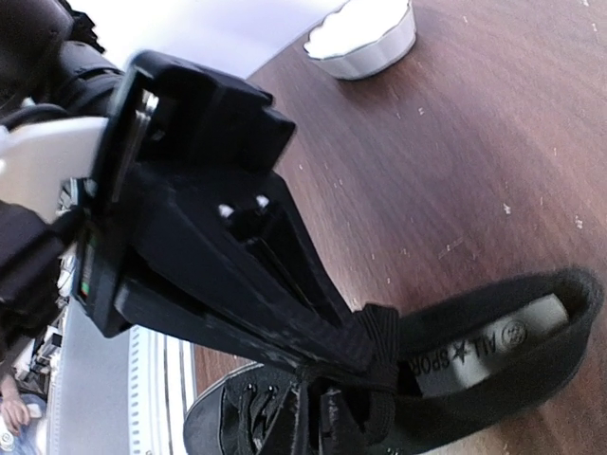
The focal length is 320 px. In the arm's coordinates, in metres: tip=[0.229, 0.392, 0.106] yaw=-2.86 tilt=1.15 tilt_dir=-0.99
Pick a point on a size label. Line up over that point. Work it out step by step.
Size label: pixel (451, 369)
Where the gripper would land: (405, 406)
Gap right in the picture ~ 0.032 m
Gap up in the picture ~ 0.014 m
Picture right, in the arm's axes = (cos(yaw), sin(yaw)) = (cos(-2.86), sin(-2.86)) = (-0.961, -0.278)
Picture up, in the arm's axes = (-sin(yaw), cos(yaw)) = (0.278, -0.961)
Move = gap right * picture right + gap up * picture up = 0.032 * (-0.961, -0.278) + 0.014 * (0.278, -0.961) = (-0.027, -0.022) m
Goal = tip + move = (0.229, 0.392) + (-0.027, -0.022) = (0.202, 0.370) m
Distance to move = sqrt((-0.027)**2 + (-0.022)**2) = 0.035 m
Already lined up (within 0.02 m)? 0.035 >= 0.02, so no
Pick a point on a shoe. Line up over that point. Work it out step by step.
Shoe: pixel (491, 351)
Where the gripper would land: (405, 406)
Gap right in the picture ~ 0.053 m
Gap up in the picture ~ 0.017 m
Picture right, in the arm's axes = (cos(yaw), sin(yaw)) = (cos(-2.86), sin(-2.86)) = (-0.961, -0.278)
Picture up, in the arm's axes = (-sin(yaw), cos(yaw)) = (0.278, -0.961)
Move = gap right * picture right + gap up * picture up = 0.053 * (-0.961, -0.278) + 0.017 * (0.278, -0.961) = (-0.046, -0.031) m
Goal = tip + move = (0.229, 0.392) + (-0.046, -0.031) = (0.183, 0.361) m
Distance to move = sqrt((-0.046)**2 + (-0.031)**2) = 0.055 m
Already lined up (within 0.02 m)? 0.055 >= 0.02, so no
